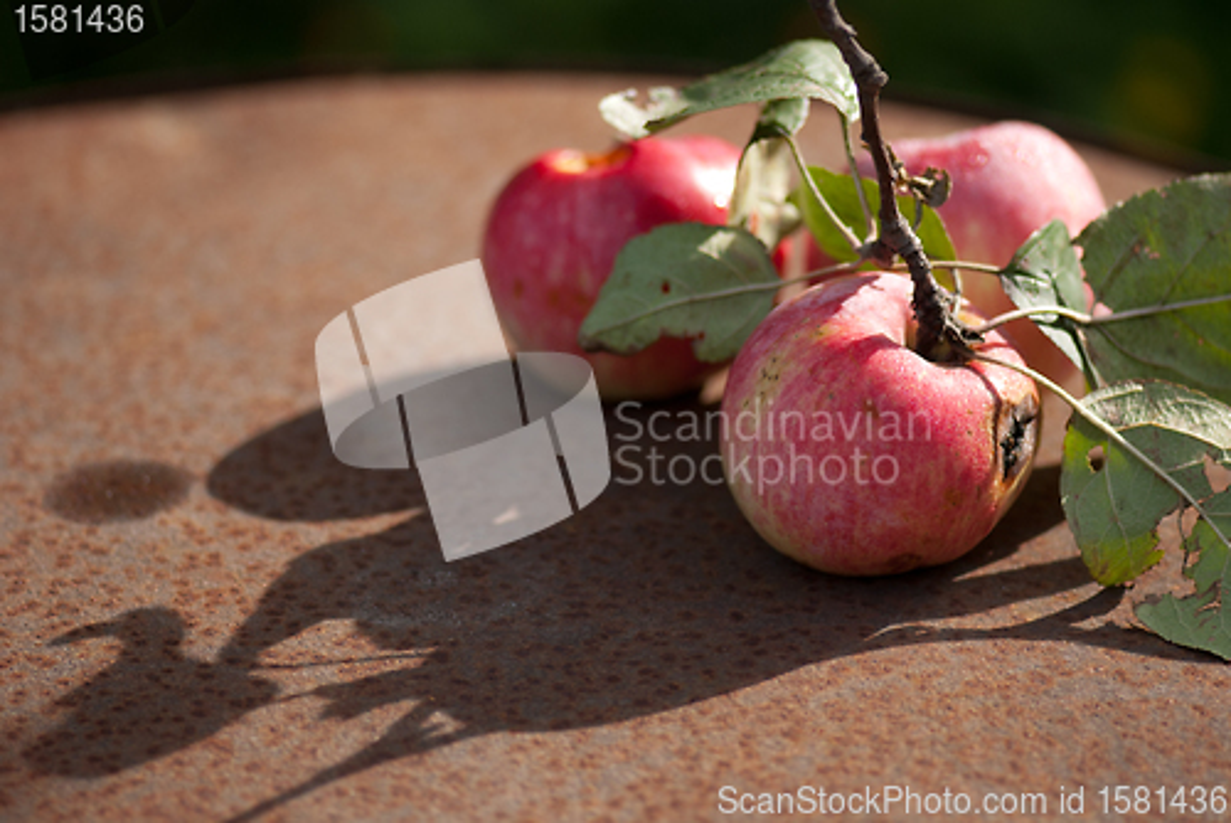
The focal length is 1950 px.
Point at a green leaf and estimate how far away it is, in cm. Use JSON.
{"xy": [742, 89], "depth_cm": 43.6}
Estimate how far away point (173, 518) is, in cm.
46.6
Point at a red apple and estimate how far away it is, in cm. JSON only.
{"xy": [870, 434], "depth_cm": 41.6}
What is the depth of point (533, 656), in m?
0.411
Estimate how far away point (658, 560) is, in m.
0.447
